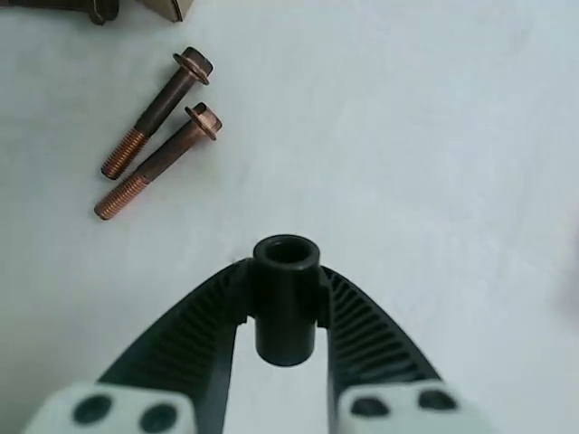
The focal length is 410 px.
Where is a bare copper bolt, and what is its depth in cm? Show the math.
Location: (195, 68)
Opposite edges: (129, 165), (201, 53)
Apparent span = √((201 - 129)² + (165 - 53)²) = 133 px
Physical span ≈ 6.4 cm
Distance = focal length × physical span / apparent span = 410 × 6.4 / 133 = 19.7 cm
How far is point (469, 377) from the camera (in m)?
0.222
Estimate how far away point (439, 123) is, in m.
0.219
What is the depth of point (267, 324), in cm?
12.9
